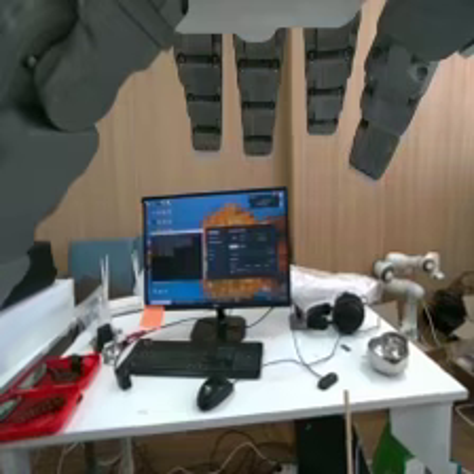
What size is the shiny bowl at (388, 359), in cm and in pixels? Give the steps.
Actual span ≈ 11.7 cm
Endpoints: (388, 333), (388, 375)
Apparent span = 375 - 333 = 42 px
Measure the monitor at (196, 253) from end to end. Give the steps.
Actual span ≈ 53.2 cm
Endpoints: (145, 256), (289, 249)
Apparent span = √((289 - 145)² + (256 - 249)²) = 144 px
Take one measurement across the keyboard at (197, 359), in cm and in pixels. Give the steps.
Actual span ≈ 43.2 cm
Endpoints: (128, 357), (261, 361)
Apparent span = √((261 - 128)² + (361 - 357)²) = 133 px
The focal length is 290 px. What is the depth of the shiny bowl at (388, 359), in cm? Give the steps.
Depth = focal length · actual span / apparent span = 290 · 11.7 / 42 = 80.8 cm
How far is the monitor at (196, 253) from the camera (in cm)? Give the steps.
Depth = focal length · actual span / apparent span = 290 · 53.2 / 144 = 107.1 cm
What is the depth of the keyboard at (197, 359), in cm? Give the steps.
Depth = focal length · actual span / apparent span = 290 · 43.2 / 133 = 94.2 cm
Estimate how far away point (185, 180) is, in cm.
270.2
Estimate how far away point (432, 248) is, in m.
2.758
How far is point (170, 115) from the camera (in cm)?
265.2
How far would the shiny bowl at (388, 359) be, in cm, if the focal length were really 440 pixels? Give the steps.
Depth = focal length · actual span / apparent span = 440 · 11.7 / 42 = 122.6 cm
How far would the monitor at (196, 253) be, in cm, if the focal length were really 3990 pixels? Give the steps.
Depth = focal length · actual span / apparent span = 3990 · 53.2 / 144 = 1474.1 cm
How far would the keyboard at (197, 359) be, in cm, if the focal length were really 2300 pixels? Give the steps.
Depth = focal length · actual span / apparent span = 2300 · 43.2 / 133 = 747.1 cm
